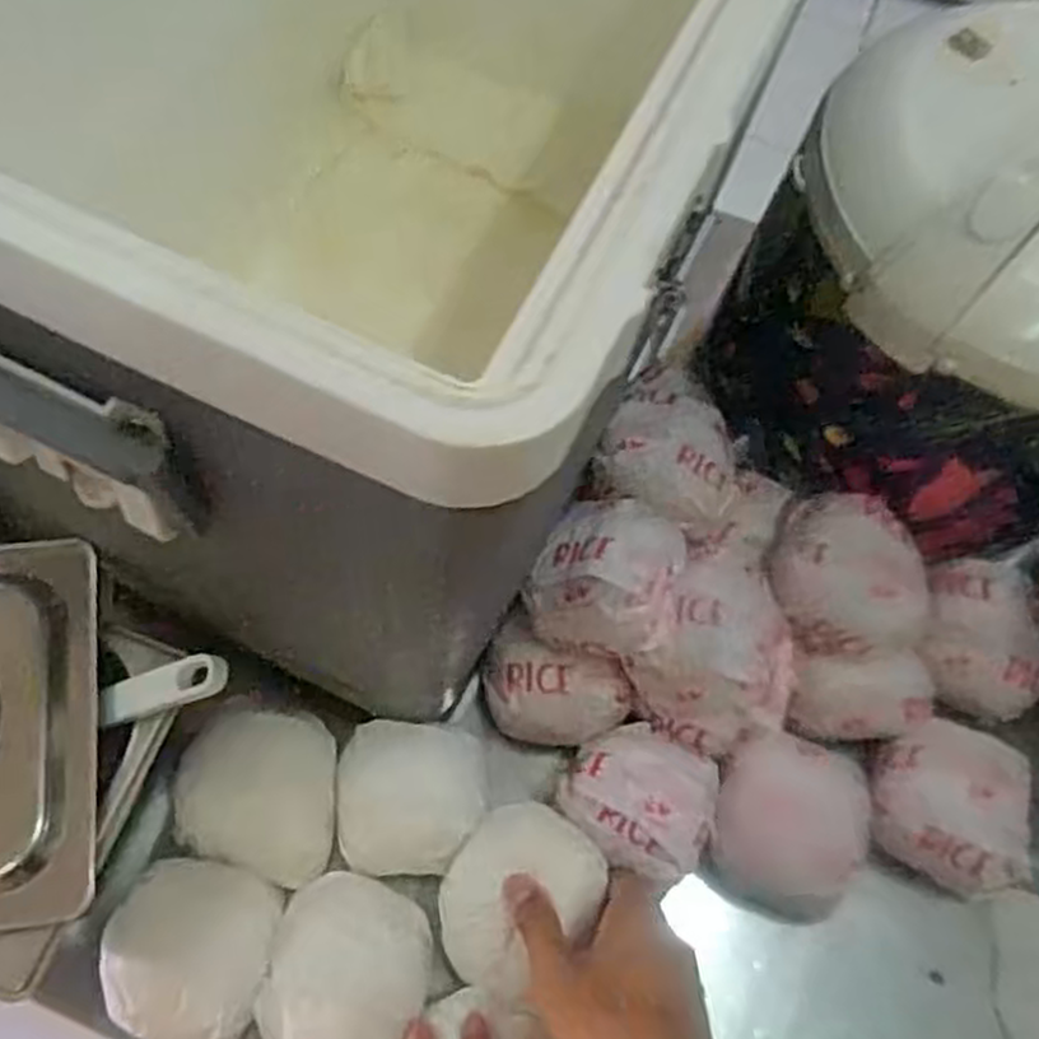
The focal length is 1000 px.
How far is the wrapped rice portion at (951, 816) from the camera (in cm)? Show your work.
Edge pixels: (951, 720), (951, 892)
True span ~ 9.3 cm
Span in the image = 892 - 720 = 172 px
Distance from the camera = focal length * true span / span in the image = 1000 * 9.3 / 172 = 54.1 cm
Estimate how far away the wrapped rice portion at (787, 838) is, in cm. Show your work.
Edge pixels: (787, 732), (787, 920)
True span ~ 10.2 cm
Span in the image = 920 - 732 = 188 px
Distance from the camera = focal length * true span / span in the image = 1000 * 10.2 / 188 = 54.3 cm
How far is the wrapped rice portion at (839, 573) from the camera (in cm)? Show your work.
Edge pixels: (768, 575), (927, 575)
True span ~ 8.7 cm
Span in the image = 927 - 768 = 159 px
Distance from the camera = focal length * true span / span in the image = 1000 * 8.7 / 159 = 54.7 cm
